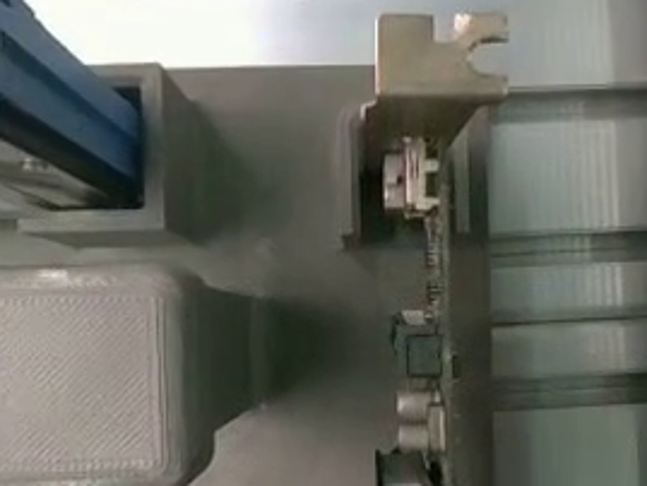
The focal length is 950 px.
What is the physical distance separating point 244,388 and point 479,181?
86mm

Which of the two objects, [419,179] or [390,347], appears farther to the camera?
[390,347]

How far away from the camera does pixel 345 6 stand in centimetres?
27.0

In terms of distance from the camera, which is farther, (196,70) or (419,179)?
(196,70)

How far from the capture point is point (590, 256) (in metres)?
0.260

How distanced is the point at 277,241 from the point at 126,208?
0.163 feet

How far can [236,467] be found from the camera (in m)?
0.256

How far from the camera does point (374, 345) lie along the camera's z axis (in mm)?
256

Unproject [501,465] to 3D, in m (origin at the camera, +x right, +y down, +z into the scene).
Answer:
(0.050, 0.062, 0.257)

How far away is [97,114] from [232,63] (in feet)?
0.267

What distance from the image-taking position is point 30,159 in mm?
172

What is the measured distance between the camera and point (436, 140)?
176mm

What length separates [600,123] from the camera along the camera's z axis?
0.263m

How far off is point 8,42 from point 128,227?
78mm

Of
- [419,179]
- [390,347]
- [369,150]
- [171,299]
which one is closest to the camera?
[171,299]

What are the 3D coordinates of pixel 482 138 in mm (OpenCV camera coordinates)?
(44, -28, 261)

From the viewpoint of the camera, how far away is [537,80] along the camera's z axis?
265mm

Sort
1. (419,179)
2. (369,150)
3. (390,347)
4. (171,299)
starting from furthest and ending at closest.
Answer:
(390,347), (369,150), (419,179), (171,299)

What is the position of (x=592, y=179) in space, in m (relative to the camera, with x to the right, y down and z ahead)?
(0.075, -0.018, 0.262)

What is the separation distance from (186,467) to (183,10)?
7.13 inches

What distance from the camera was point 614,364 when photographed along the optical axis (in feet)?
0.844

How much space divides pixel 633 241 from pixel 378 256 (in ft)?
0.235
